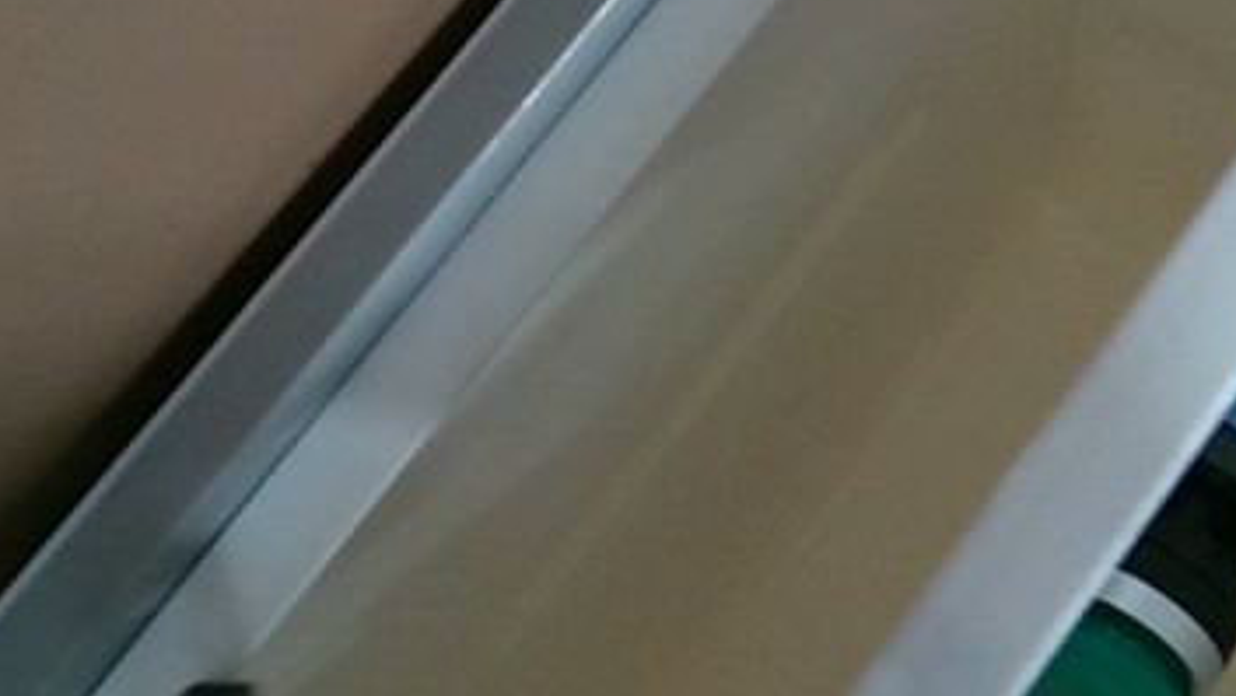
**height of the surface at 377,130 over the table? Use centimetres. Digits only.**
0.0

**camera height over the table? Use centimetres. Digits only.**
8.8

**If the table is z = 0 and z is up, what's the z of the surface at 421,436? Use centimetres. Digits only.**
2.7

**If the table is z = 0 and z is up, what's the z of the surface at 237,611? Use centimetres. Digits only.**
2.4

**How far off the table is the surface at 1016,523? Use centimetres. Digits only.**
8.4

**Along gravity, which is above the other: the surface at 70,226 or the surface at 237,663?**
surface at 237,663

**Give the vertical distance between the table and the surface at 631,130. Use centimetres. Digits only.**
2.3

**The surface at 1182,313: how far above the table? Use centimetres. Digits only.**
8.5

